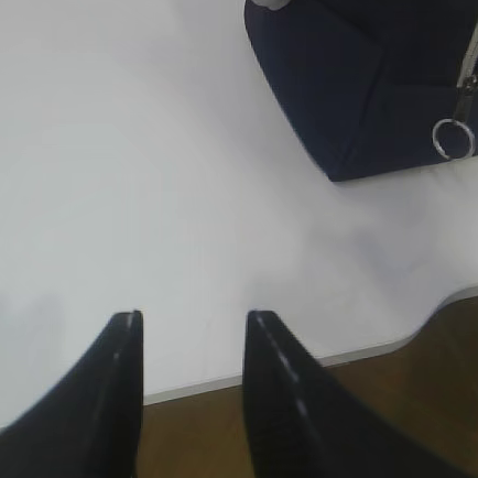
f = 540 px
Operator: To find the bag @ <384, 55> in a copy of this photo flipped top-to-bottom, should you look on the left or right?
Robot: right
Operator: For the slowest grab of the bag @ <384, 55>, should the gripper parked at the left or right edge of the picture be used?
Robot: left
